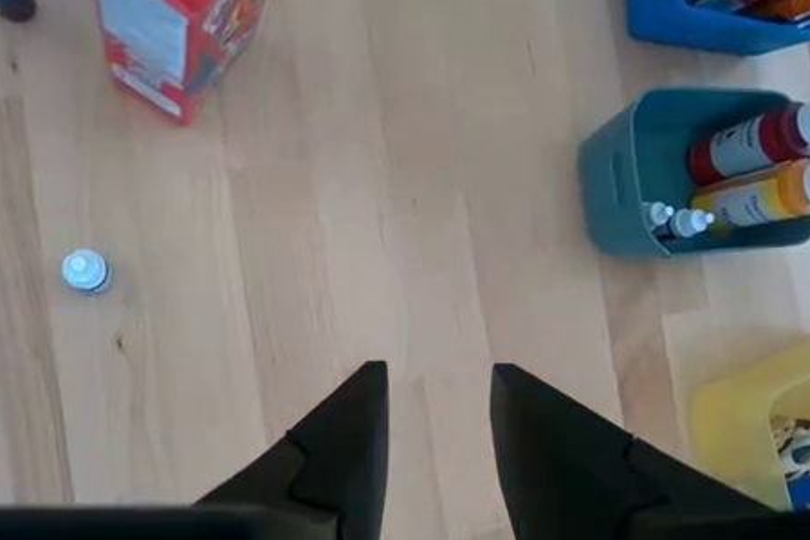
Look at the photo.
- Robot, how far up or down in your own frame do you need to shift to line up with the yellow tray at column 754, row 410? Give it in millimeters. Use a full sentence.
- Relative to where the jaws point in the wrist view, the yellow tray at column 754, row 410 is 144 mm down.
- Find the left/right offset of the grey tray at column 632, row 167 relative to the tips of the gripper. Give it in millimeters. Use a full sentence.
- The TCP must translate sideways to align with the grey tray at column 632, row 167, by 129 mm right.
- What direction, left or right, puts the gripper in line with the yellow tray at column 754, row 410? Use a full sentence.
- For alignment with the yellow tray at column 754, row 410, the direction of travel is right.
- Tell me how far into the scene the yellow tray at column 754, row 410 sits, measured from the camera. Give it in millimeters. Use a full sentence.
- The yellow tray at column 754, row 410 has a depth from the camera of 366 mm.
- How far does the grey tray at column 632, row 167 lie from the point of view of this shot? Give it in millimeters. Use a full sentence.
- From where the picture was taken, the grey tray at column 632, row 167 is about 341 mm away.
